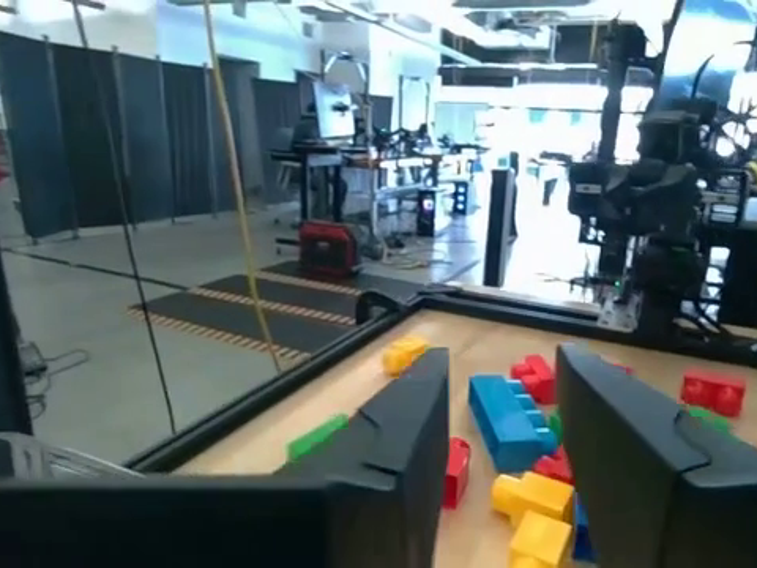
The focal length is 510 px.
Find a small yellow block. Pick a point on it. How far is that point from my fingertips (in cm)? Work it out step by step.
Where the fingertips would meet: pixel (501, 379), depth ~ 11.0 cm
Small yellow block: pixel (541, 538), depth ~ 32.9 cm
Forward = object depth - fingertip depth = 32.9 - 11.0 = 21.9 cm
Right of the fingertips ~ 4.7 cm
Down from the fingertips ~ 14.2 cm
Total distance = sqrt(forward**2 + right**2 + down**2) = sqrt(21.9**2 + 4.7**2 + 14.2**2) = 26.5 cm
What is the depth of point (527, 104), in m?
4.576
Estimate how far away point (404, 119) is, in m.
5.052
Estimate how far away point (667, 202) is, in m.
0.544
